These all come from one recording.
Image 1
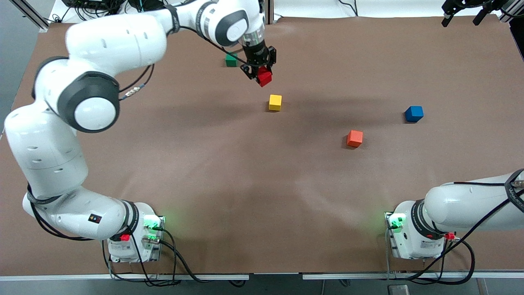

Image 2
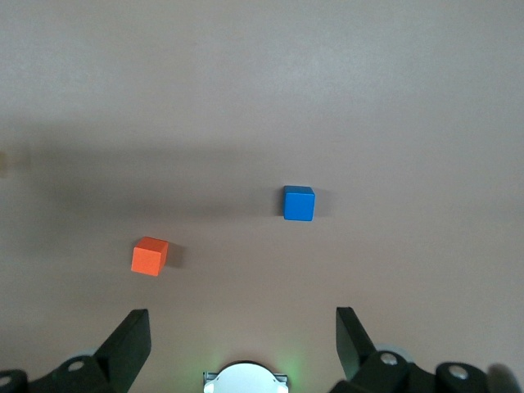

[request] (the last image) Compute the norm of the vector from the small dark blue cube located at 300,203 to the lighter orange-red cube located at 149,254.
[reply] around 28.4 cm
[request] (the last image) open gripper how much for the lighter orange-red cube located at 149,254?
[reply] around 5.9 cm
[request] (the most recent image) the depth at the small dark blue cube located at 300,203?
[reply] around 53.5 cm
